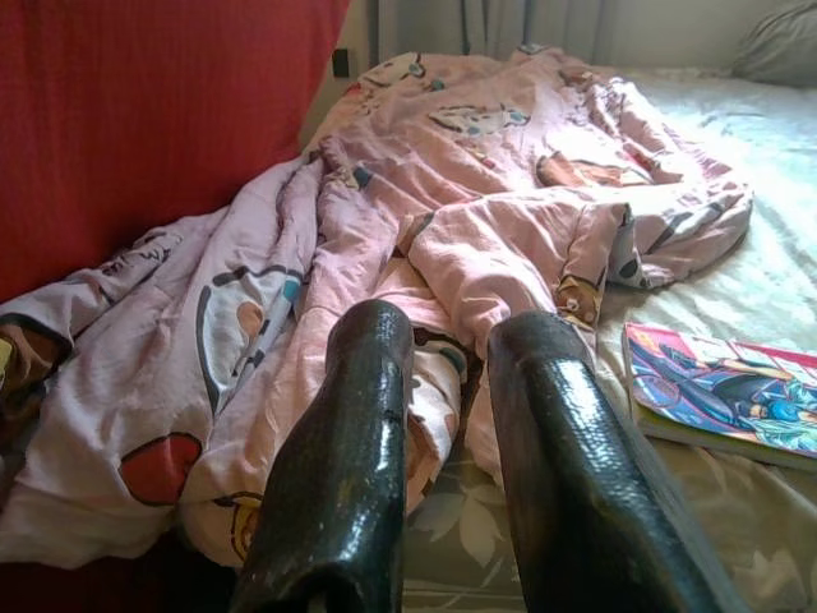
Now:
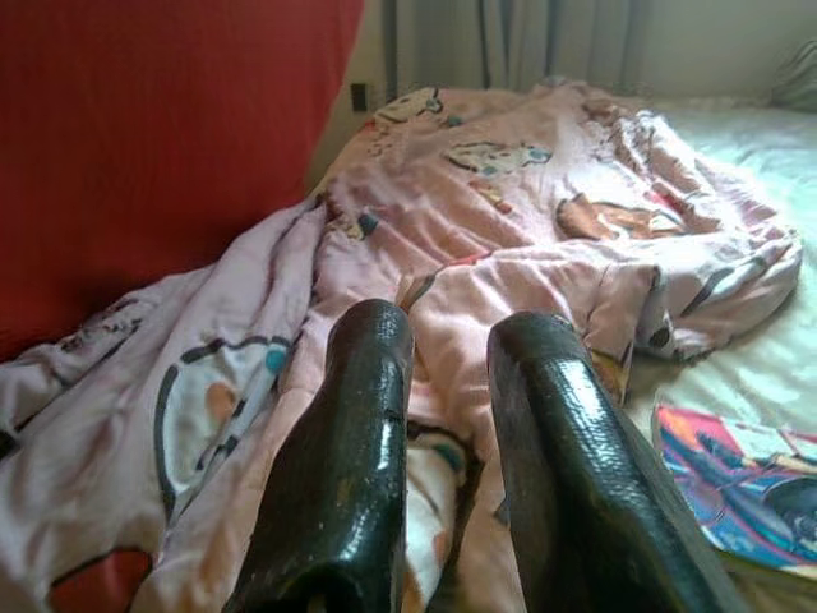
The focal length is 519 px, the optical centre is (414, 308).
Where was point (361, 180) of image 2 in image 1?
[354, 138]
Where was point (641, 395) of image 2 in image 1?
[613, 316]
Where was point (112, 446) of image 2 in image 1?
[163, 349]
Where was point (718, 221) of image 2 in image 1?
[681, 176]
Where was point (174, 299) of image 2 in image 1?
[196, 235]
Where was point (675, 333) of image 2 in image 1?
[643, 266]
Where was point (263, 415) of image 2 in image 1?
[284, 336]
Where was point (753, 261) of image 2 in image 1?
[710, 206]
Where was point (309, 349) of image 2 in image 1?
[323, 277]
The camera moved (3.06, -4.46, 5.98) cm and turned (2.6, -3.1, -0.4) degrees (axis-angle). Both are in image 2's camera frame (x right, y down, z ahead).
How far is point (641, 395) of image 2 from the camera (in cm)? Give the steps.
Same point in image 1: (613, 316)
Lens distortion: small
Corrected for the turn = (613, 316) rotated by (-2.6, 3.1, 0.4) degrees = (646, 342)
Disparity in y = 342 - 395 = -53 px
Pixels from centre = 342 - 308 = 34 px
Depth = (focal length * move down - pixels from centre * move ahead) / disparity = (519 * (-4.46) - 34 * 5.98) / (-53) = (-2314.74 - 203.32) / (-53) = -2518.06 / (-53) = 47.5 cm
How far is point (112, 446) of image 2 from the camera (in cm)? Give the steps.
Same point in image 1: (163, 349)
Lens distortion: small
Corrected for the turn = (163, 349) rotated by (-2.6, 3.1, 0.4) degrees = (195, 370)
Disparity in x = 195 - 112 = 83 px
Pixels from centre = 195 - 414 = -219 px
Depth = (focal length * move right - pixels from centre * move ahead) / disparity = (519 * 3.06 - (-219) * 5.98) / 83 = (1588.14 - (-1309.62)) / 83 = 2897.76 / 83 = 34.9 cm
